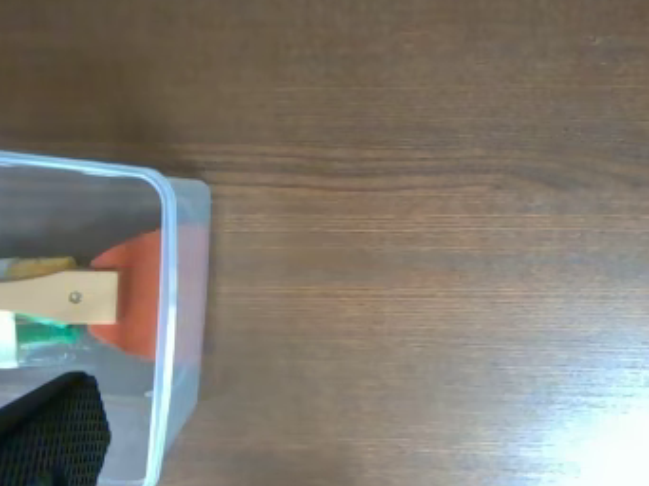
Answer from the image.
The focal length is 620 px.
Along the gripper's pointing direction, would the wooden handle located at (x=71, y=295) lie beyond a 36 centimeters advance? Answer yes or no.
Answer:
No.
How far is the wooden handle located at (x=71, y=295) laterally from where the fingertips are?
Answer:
Left: 20.6 centimeters.
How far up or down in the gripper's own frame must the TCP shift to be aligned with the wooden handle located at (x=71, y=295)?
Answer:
Down: 15.8 centimeters.
